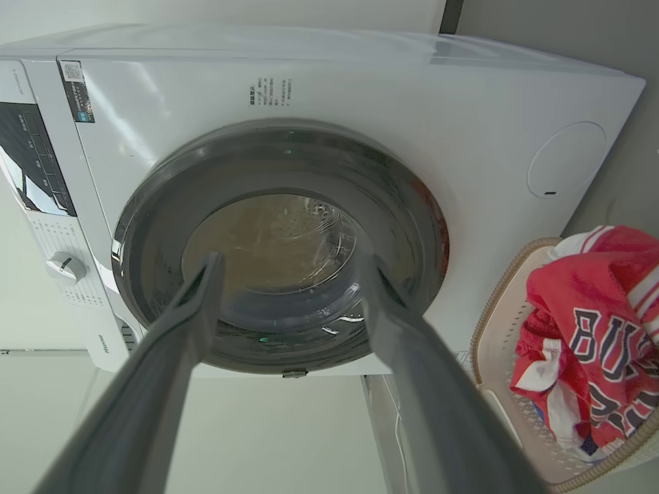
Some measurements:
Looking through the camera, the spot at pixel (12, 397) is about 1.187 m away.
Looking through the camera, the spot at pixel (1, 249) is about 1.010 m away.
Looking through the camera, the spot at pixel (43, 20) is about 0.683 m away.
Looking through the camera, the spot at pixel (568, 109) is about 0.451 m away.
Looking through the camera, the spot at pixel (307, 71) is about 0.363 m away.
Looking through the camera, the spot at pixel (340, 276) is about 0.624 m away.
